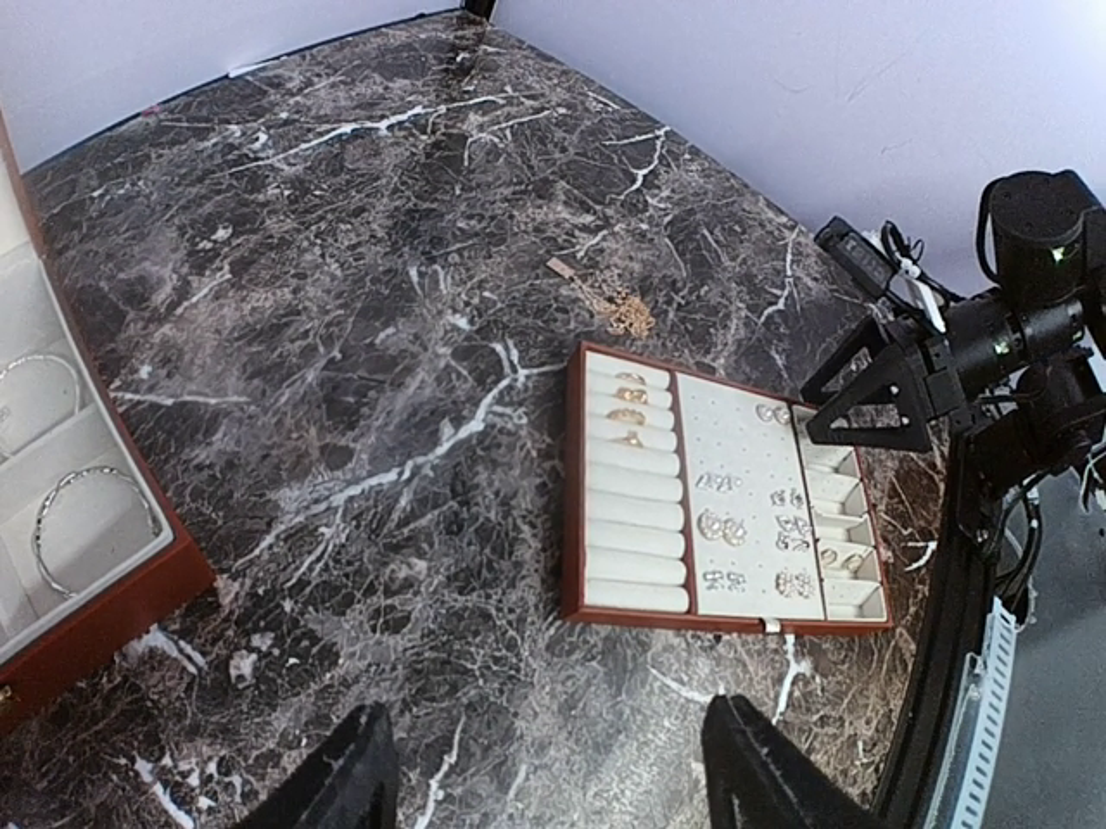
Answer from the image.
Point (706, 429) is 0.02m above the table.
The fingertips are 0.17m off the table.
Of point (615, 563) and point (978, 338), point (978, 338) is higher.
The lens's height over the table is 0.27m.
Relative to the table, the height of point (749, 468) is 0.02m.
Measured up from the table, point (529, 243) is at 0.00m.
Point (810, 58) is 0.14m above the table.
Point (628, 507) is 0.02m above the table.
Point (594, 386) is 0.02m above the table.
